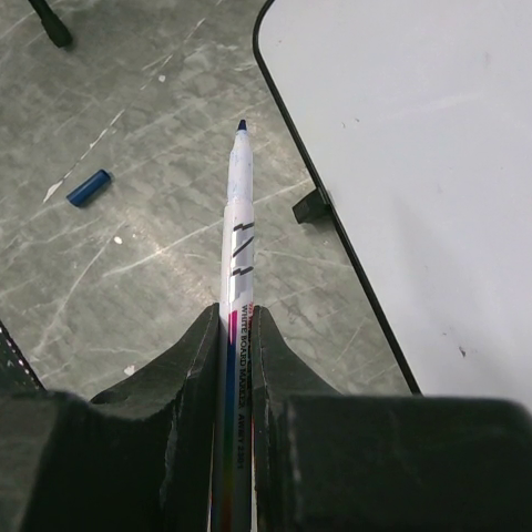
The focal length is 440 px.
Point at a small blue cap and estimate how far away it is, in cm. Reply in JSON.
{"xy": [87, 188], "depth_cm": 36.8}
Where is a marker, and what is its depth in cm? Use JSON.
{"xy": [233, 427], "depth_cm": 11.0}
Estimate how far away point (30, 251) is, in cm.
38.9
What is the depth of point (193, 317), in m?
0.333
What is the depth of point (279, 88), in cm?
30.3
